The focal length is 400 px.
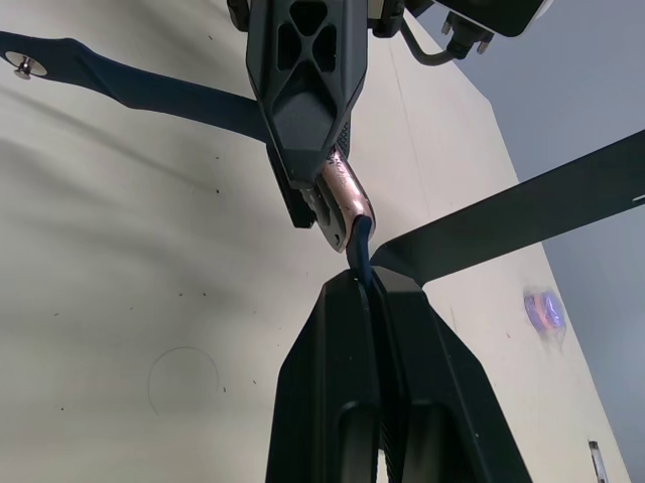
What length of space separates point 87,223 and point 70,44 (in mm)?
61

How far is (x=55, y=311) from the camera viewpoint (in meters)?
0.123

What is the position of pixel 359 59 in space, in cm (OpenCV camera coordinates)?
(0.9, -4.4, 9.6)

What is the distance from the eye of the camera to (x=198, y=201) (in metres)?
0.180

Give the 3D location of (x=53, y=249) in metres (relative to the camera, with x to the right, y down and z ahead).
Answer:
(-0.088, 0.004, 0.129)

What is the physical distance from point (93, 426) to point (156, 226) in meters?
0.074

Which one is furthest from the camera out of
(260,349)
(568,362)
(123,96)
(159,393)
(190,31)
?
(568,362)

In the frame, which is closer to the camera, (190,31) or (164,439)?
(164,439)

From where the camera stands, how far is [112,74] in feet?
0.345

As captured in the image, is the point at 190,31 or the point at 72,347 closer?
the point at 72,347

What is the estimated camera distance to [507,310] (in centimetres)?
44.2

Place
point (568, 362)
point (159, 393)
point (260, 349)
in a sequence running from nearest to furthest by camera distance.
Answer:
point (159, 393) < point (260, 349) < point (568, 362)

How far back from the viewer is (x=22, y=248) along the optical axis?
4.84 inches

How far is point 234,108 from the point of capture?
10.3cm

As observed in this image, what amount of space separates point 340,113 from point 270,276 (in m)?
0.115

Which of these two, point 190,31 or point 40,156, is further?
point 190,31

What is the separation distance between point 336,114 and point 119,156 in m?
0.108

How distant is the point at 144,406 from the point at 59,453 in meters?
0.026

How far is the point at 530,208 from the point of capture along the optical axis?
209 mm

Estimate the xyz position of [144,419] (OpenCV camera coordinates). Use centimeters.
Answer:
(-5.8, 6.0, 12.9)

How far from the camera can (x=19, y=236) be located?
4.86 inches

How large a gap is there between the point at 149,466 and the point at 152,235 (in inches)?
3.22

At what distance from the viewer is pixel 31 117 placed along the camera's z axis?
141 mm
